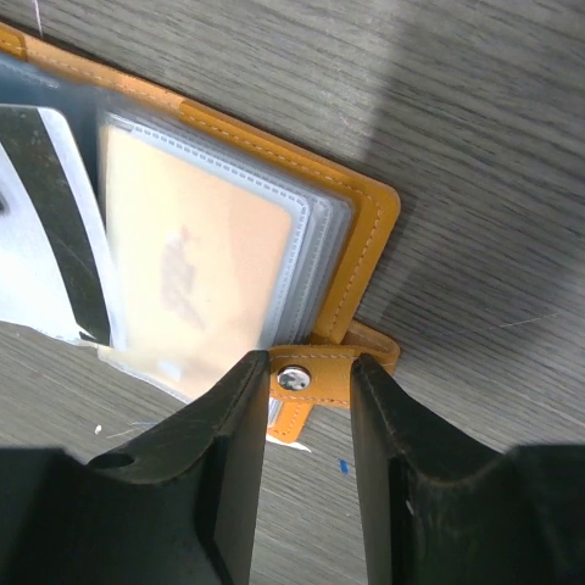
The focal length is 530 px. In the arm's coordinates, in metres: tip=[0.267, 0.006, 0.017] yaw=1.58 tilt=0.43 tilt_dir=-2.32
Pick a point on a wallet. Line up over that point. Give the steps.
Wallet: at (59, 79)
Going straight down, the gripper lands at: (306, 362)
Error right in the image ≈ -0.064 m
Error up in the image ≈ 0.072 m
Image right, in the arm's axes = (cos(yaw), sin(yaw)) = (cos(1.58), sin(1.58)) = (-0.009, 1.000)
Image up, in the arm's axes = (-sin(yaw), cos(yaw)) = (-1.000, -0.009)
Move = error right × image right + error up × image up = -0.064 × (-0.009, 1.000) + 0.072 × (-1.000, -0.009) = (-0.071, -0.065) m
Target = tip + move = (0.267, 0.006) + (-0.071, -0.065) = (0.196, -0.059) m
Length of the move = √((-0.071)² + (-0.065)²) = 0.096 m
Lined up to begin with (within 0.02 m)? 0.096 ≥ 0.02, so no
